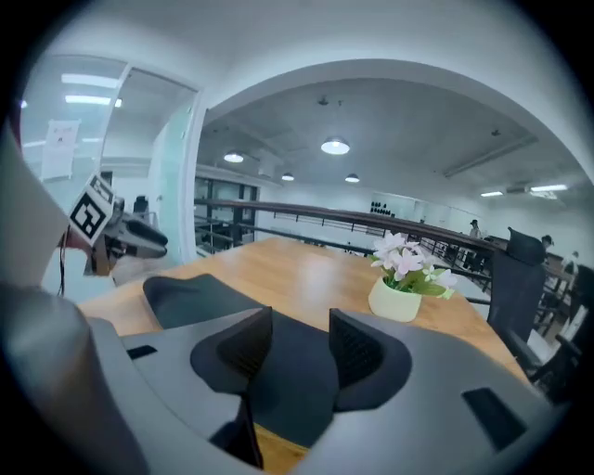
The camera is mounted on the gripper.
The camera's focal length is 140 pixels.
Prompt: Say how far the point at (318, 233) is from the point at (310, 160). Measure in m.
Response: Close to 3.075 m.

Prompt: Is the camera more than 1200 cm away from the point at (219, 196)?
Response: No.

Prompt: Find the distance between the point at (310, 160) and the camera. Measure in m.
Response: The point at (310, 160) sits about 5.108 m away.

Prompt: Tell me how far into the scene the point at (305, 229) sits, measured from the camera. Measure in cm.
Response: Somewhere near 651.6 cm.

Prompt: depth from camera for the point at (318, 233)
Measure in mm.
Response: 6244 mm, roughly.

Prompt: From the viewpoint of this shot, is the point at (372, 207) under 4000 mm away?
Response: No.

